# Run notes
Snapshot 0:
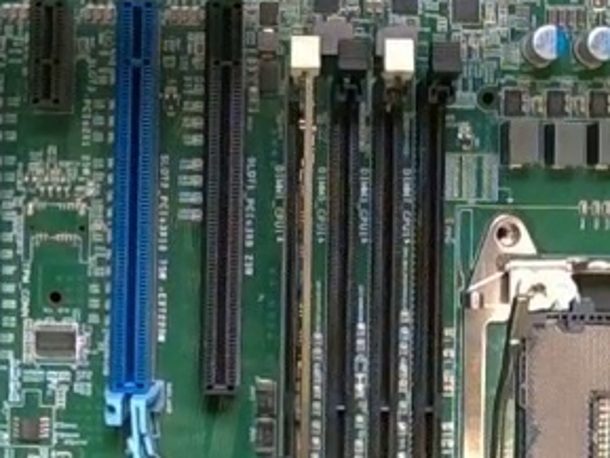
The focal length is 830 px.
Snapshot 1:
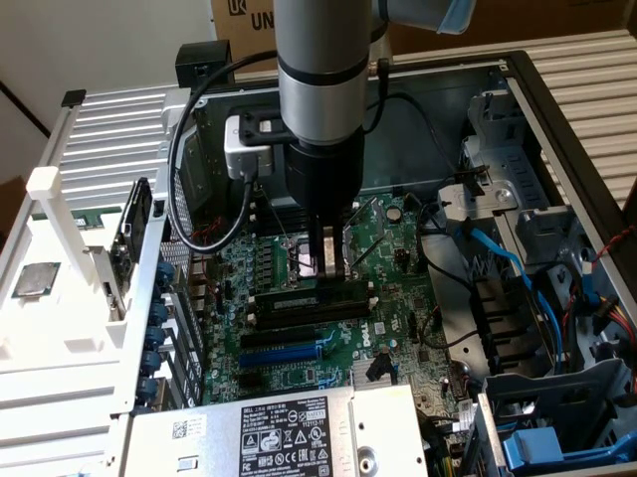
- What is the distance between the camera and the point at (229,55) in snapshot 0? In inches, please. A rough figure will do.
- 8 inches
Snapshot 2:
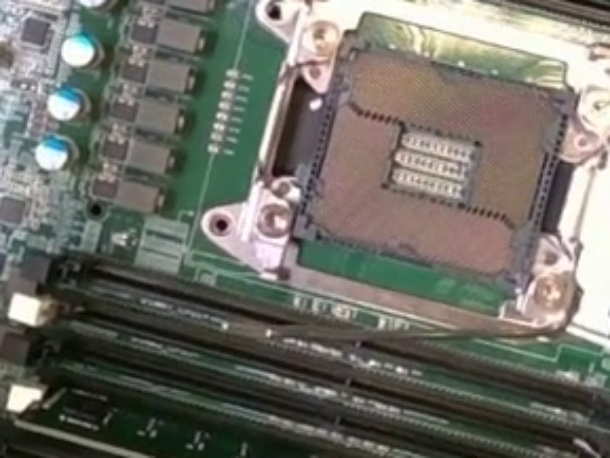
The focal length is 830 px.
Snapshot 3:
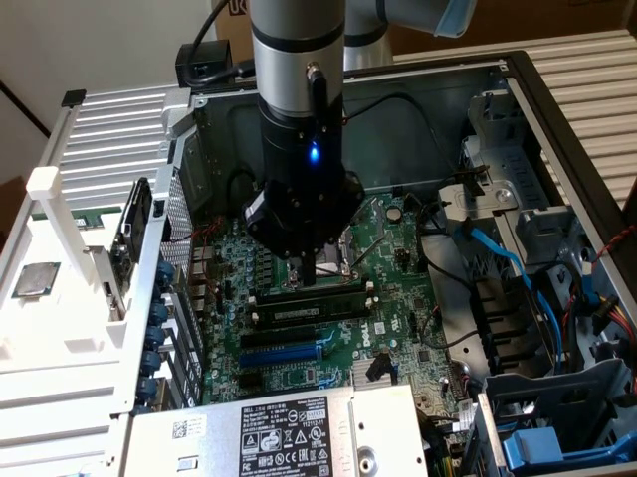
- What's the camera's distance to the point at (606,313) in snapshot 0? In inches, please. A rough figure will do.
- 8 inches
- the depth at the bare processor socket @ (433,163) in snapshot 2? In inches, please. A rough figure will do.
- 8 inches
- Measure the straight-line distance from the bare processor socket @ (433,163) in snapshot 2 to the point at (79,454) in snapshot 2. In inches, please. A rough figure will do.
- 5 inches
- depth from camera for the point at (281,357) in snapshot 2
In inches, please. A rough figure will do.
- 8 inches
